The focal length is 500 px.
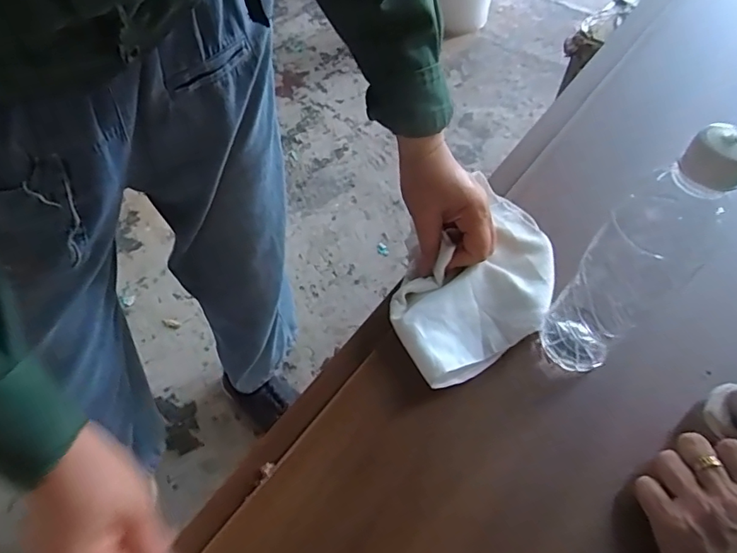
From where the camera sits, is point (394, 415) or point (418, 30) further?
point (394, 415)

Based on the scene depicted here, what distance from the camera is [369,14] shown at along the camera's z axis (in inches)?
14.28

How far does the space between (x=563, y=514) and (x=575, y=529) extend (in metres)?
0.012

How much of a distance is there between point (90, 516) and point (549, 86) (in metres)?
1.610

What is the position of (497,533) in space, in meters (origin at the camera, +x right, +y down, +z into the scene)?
(0.096, 0.193, 0.385)

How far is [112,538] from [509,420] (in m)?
0.294

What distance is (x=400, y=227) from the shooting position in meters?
1.348

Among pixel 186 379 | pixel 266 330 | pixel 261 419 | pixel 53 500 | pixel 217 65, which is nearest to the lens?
pixel 53 500

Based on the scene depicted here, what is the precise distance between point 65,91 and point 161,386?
33.32 inches

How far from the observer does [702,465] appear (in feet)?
1.166

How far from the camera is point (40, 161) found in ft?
1.299

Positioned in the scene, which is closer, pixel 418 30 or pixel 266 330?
pixel 418 30

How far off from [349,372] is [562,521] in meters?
0.196

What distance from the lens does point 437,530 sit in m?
0.393

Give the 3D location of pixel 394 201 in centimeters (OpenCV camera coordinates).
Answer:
(7.2, -20.7, 138.6)

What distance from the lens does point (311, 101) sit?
62.24 inches

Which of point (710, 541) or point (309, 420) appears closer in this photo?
point (710, 541)

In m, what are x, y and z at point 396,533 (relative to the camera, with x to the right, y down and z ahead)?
(0.022, 0.198, 0.393)

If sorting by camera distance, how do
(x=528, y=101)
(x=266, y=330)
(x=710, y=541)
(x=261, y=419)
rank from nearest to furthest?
1. (x=710, y=541)
2. (x=266, y=330)
3. (x=261, y=419)
4. (x=528, y=101)

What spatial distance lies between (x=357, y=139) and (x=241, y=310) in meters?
0.892

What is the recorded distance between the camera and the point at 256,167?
572 millimetres

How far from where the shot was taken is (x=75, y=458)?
0.309m

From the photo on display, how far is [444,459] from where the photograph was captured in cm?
41.4
